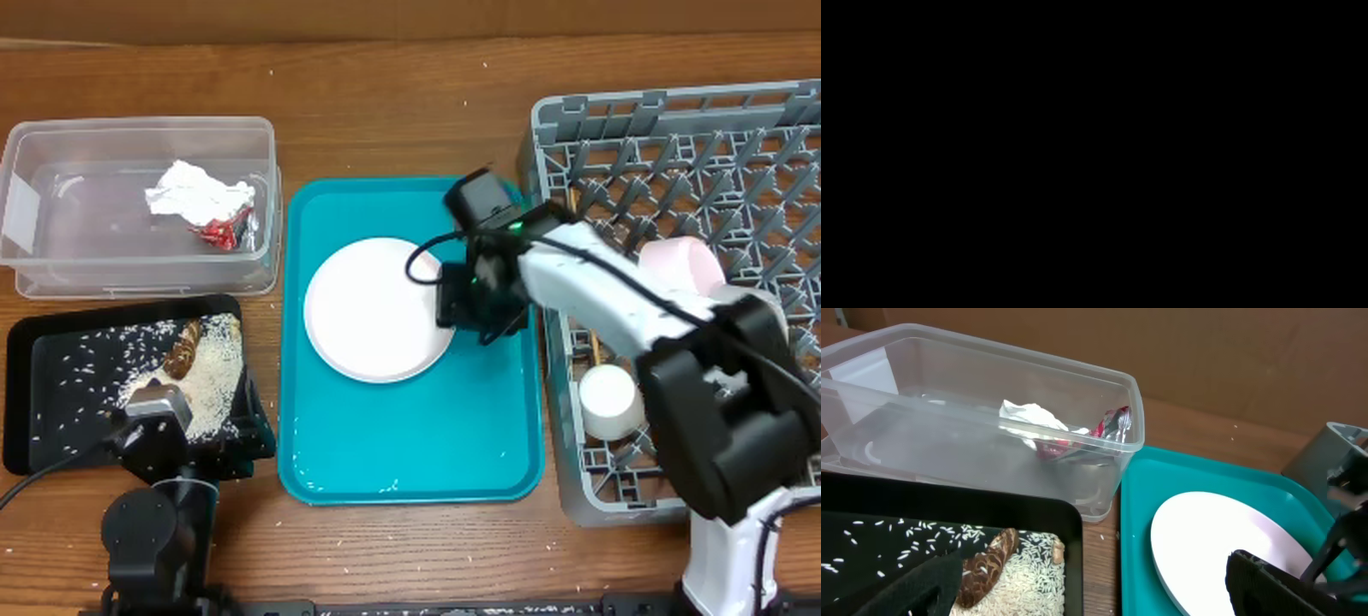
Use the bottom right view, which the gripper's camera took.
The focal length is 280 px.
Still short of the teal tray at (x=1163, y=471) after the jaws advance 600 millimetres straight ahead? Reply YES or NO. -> NO
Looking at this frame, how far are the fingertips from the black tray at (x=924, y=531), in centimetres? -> 22.1 centimetres from the fingertips.
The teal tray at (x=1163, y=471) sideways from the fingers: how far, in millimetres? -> Should be 99 millimetres right.
